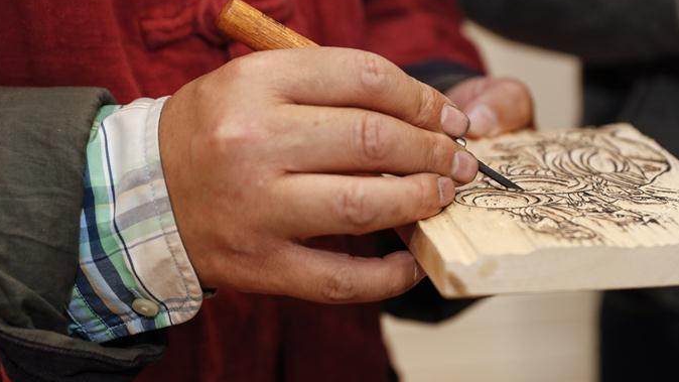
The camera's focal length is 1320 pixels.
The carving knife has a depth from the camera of 53 centimeters.
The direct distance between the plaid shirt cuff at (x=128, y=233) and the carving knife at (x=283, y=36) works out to 10 centimeters.
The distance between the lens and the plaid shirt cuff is 50 centimeters.
